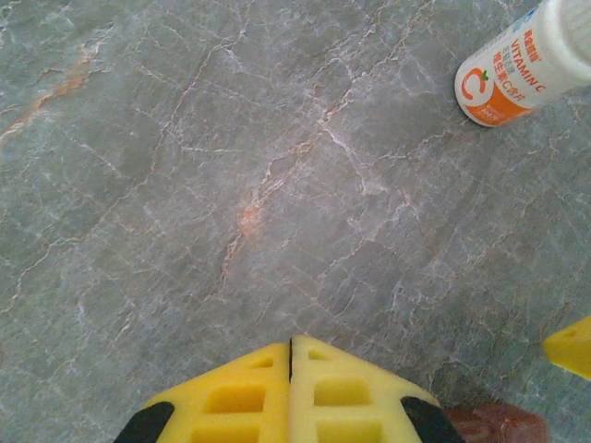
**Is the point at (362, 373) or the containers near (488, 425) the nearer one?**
the point at (362, 373)

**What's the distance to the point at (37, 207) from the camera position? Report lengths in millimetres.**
152 millimetres

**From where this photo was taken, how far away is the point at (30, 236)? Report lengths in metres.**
0.150 metres

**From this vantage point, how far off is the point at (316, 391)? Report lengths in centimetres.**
6.4 centimetres

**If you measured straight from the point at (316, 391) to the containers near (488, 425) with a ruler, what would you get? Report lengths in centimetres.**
14.9 centimetres

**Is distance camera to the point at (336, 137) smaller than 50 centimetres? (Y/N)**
Y

